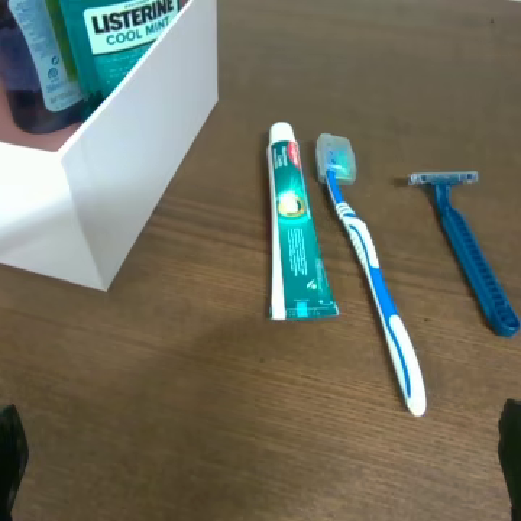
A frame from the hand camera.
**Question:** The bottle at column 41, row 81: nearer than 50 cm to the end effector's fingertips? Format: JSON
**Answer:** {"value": true}

